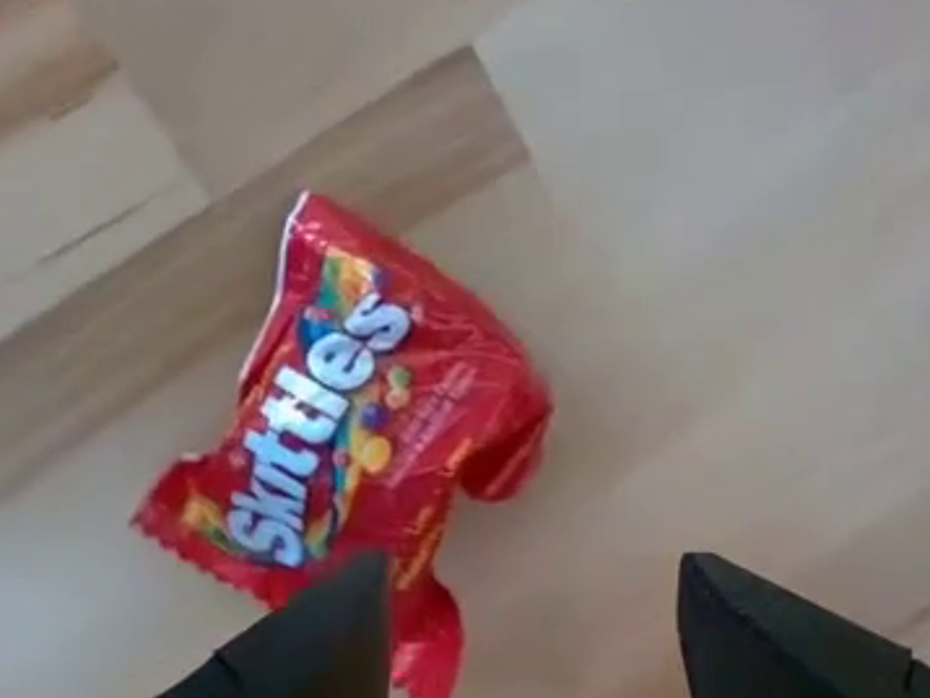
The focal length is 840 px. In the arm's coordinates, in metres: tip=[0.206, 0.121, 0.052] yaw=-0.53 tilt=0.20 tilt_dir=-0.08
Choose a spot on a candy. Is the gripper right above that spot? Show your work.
Candy: pixel (359, 450)
Spot straight below the gripper: (483, 499)
Offset right in the image ≈ -0.020 m
Offset up in the image ≈ 0.010 m
Image right, in the arm's axes = (cos(yaw), sin(yaw)) = (cos(-0.53), sin(-0.53)) = (0.863, -0.506)
Image up, in the arm's axes = (-sin(yaw), cos(yaw)) = (0.506, 0.863)
Move = offset right * image right + offset up * image up = -0.020 * (0.863, -0.506) + 0.010 * (0.506, 0.863) = (-0.012, 0.019) m
Target = tip + move = (0.206, 0.121) + (-0.012, 0.019) = (0.194, 0.140) m
Distance to move = sqrt((-0.012)^2 + 0.019^2) = 0.022 m
Lined up (within 0.02 m)? 0.022 >= 0.02, so no
